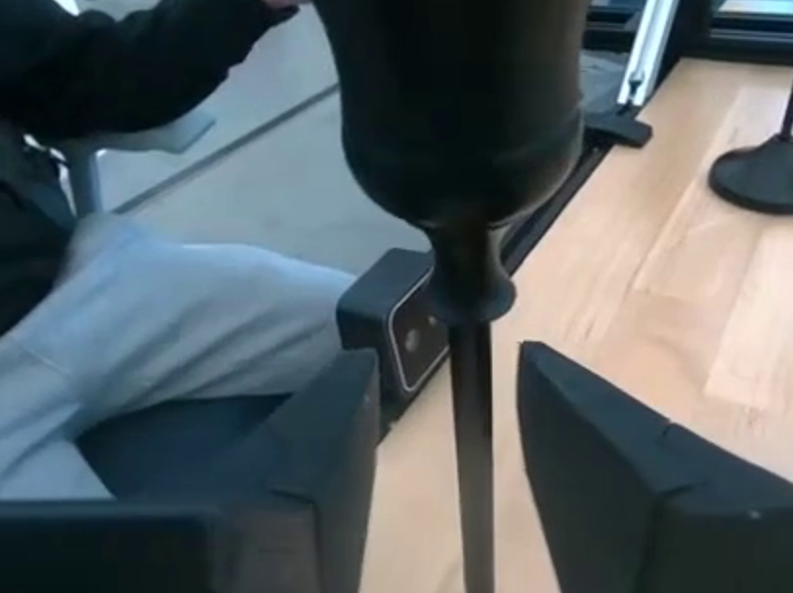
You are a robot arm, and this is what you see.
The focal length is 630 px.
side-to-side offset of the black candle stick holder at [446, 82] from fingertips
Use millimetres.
From here, 5 mm to the left.

